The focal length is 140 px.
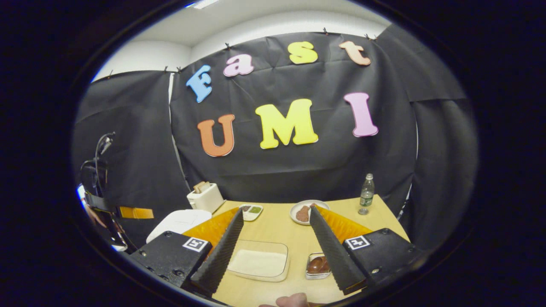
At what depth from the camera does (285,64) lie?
0.74 m

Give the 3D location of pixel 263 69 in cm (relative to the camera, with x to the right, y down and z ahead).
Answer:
(-7.4, -69.9, 78.0)

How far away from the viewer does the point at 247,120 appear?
86.6cm

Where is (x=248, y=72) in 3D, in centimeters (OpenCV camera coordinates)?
(-18.6, -68.7, 79.6)

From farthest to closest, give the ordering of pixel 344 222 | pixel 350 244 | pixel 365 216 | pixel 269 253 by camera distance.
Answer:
pixel 365 216 → pixel 269 253 → pixel 344 222 → pixel 350 244

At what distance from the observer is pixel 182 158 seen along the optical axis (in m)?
1.00

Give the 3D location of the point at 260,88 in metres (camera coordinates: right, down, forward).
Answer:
(-0.088, -0.518, 0.812)

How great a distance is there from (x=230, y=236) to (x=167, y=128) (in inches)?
42.20

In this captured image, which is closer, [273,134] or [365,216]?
[365,216]

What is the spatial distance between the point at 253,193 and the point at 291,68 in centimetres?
101.8

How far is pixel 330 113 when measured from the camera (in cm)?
74.1

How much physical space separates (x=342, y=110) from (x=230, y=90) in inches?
30.25

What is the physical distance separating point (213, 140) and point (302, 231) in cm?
85.5

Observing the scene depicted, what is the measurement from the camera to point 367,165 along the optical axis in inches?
28.28

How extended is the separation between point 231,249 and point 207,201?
75.6 centimetres

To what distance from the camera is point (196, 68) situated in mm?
811

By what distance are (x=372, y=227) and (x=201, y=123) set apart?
1.25 m

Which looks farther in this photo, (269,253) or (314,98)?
(314,98)

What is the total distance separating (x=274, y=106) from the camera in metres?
0.82

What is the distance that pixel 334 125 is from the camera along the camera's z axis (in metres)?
0.74

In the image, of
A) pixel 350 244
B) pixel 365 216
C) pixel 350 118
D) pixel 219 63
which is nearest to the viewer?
pixel 350 244

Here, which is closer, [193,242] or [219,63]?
[193,242]

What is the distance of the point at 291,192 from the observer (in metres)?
0.85
